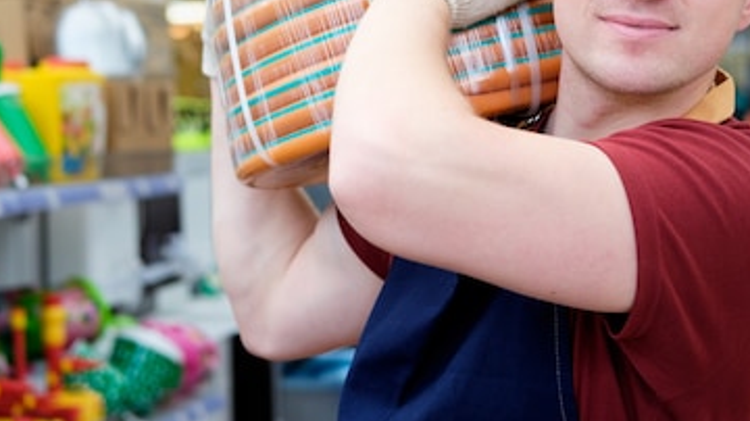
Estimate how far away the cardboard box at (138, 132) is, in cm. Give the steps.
Endpoints: (138, 78), (138, 175)
Physical span ≈ 28.9 cm
Span in pixels = 175 − 78 = 97 px
Focal length ≈ 1540 px
Distance = focal length × physical span ÷ span in pixels = 1540 × 28.9 ÷ 97 = 458.8 cm
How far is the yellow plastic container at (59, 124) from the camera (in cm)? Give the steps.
Endpoints: (54, 57), (55, 182)
Physical span ≈ 34.3 cm
Span in pixels = √((55 − 54)² + (182 − 57)²) = 125 px
Distance = focal length × physical span ÷ span in pixels = 1540 × 34.3 ÷ 125 = 422.6 cm
